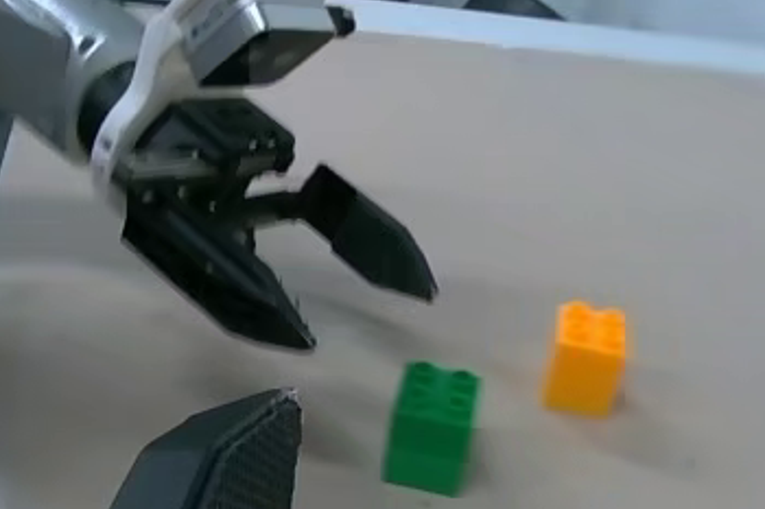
Quick one: depth of the green cube in inches? Roughly is fine. Just the number.
12

How much does the green cube measure along its longest side in inches? Roughly is fine. Just the number.
2

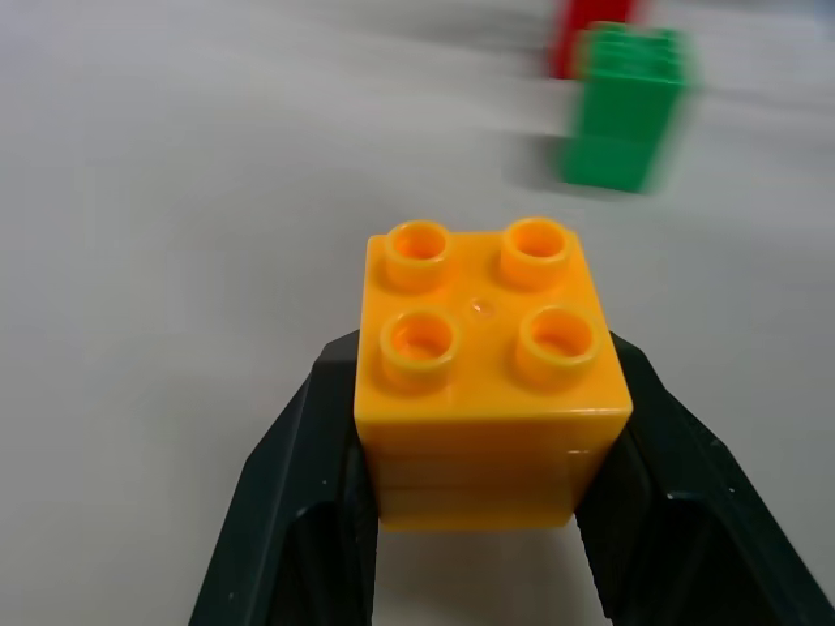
Quick one: depth of the green cube at column 625, row 110 in inches? Roughly is fine. Just the number.
6

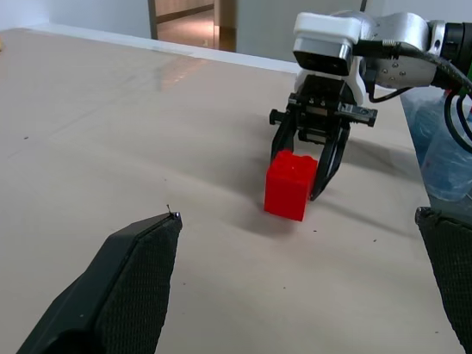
Quick one: depth of the red cube in inches? Roughly is fine. Just the number.
10

